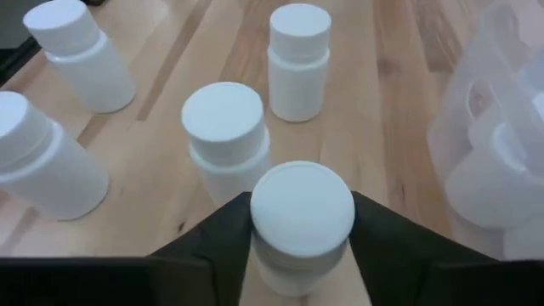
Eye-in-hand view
Does the spot at (x=272, y=175) appear deeper in the image than the spot at (x=426, y=144)? (Y/N) N
How much distance separates the camera from the spot at (x=65, y=216), in mm? 162
Using depth, how far is the spot at (x=439, y=98) from the spot at (x=272, y=175), in mm? 186
I want to know how far the spot at (x=110, y=128) is from the camera. Report lengths in mm. 207
How far back from the lens is the spot at (x=393, y=87), in mm? 226
Estimate the distance from the camera to the spot at (x=347, y=293). Report lengths in mm. 141
